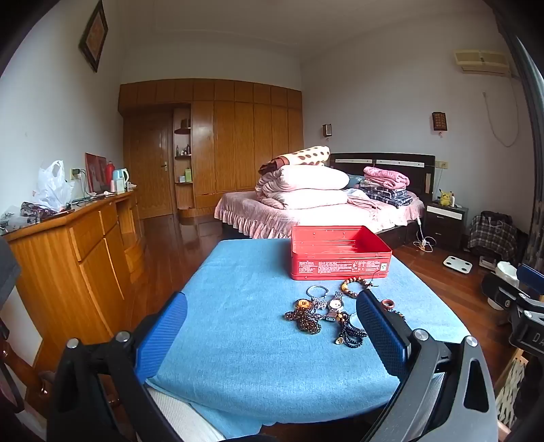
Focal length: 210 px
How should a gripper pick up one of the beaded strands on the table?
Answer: It should grasp the strand gently and lift it slowly so that it does not snag on the others.
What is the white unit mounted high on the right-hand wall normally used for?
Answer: Cooling the room's air.
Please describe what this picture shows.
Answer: The picture shows a bedroom viewed from between gripper jaws, with a table in front holding a basket and assorted beaded items, and a bed piled with folded bedding behind it.
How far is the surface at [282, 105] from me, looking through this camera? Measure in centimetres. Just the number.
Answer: 359.0
